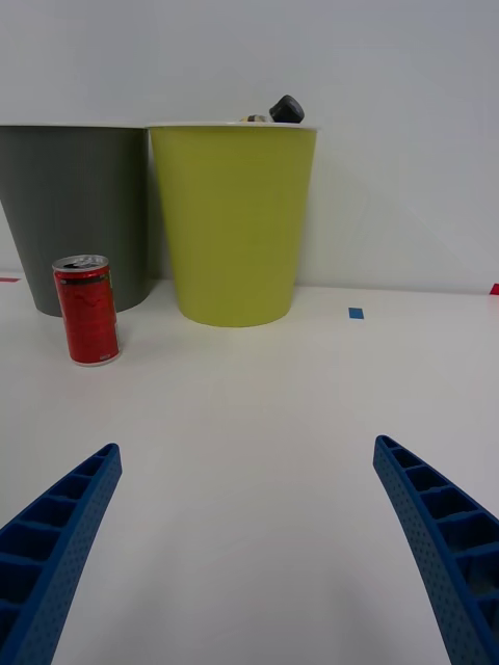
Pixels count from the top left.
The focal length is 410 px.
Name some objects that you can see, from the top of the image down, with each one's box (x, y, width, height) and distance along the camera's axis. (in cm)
- black plastic object: [269, 95, 36, 29], 41.2 cm
- yellow-green bin: [150, 123, 167, 203], 43.4 cm
- dark gray bin: [0, 126, 148, 190], 45.5 cm
- red soda can: [53, 255, 67, 111], 38.4 cm
- blue tape square: [348, 308, 16, 11], 56.2 cm

